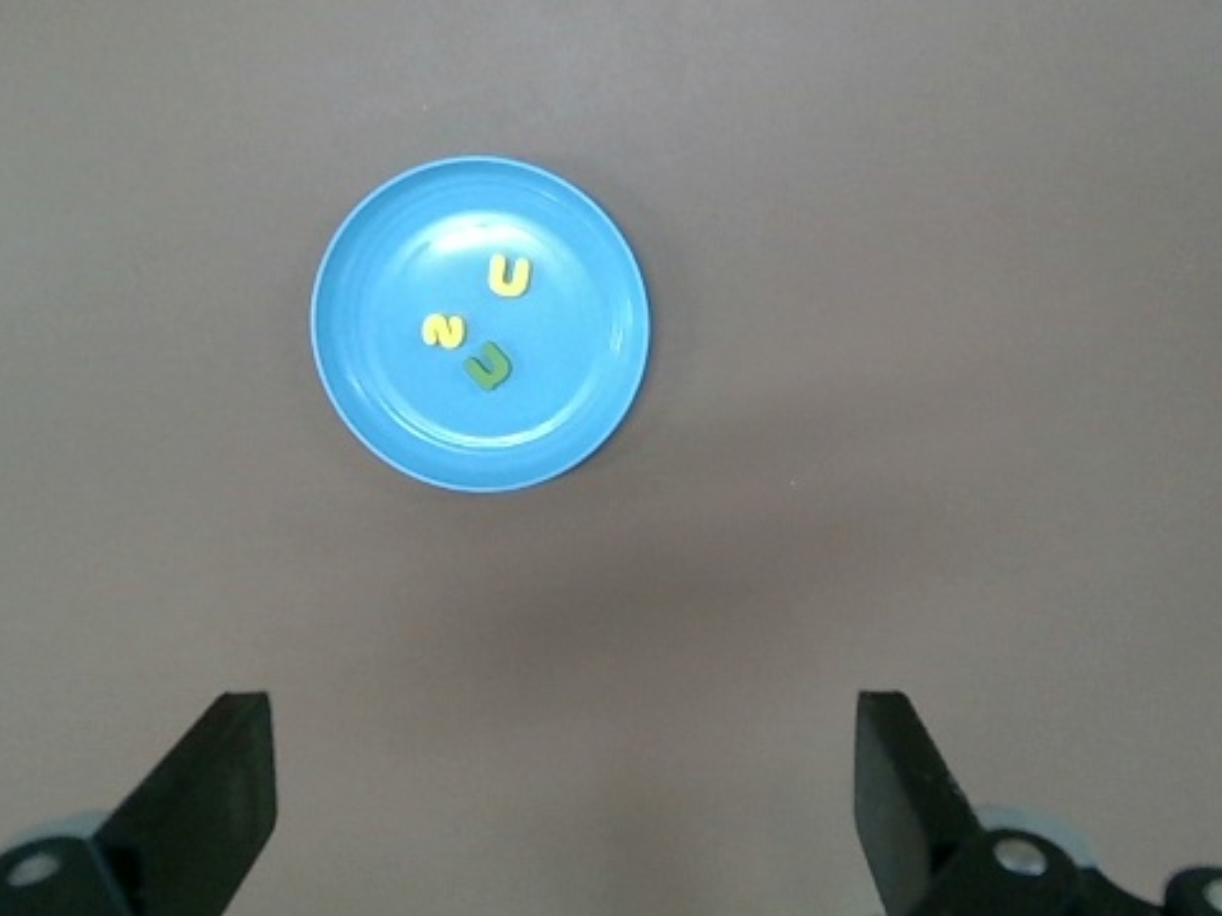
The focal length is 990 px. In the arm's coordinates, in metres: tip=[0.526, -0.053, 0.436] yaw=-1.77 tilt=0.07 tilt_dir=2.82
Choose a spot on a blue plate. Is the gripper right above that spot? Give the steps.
Blue plate: at (478, 304)
Spot straight below the gripper: (619, 333)
Error right in the picture ≈ -0.084 m
Error up in the picture ≈ 0.018 m
Picture right, in the arm's axes = (cos(yaw), sin(yaw)) = (cos(-1.77), sin(-1.77)) = (-0.198, -0.980)
Picture up, in the arm's axes = (-sin(yaw), cos(yaw)) = (0.980, -0.198)
Move = error right · picture right + error up · picture up = -0.084 · (-0.198, -0.980) + 0.018 · (0.980, -0.198) = (0.034, 0.079) m
Target = tip + move = (0.526, -0.053) + (0.034, 0.079) = (0.560, 0.026) m
Length of the move = √(0.034² + 0.079²) = 0.086 m
Lined up (within 0.02 m)? 0.086 ≥ 0.02, so no
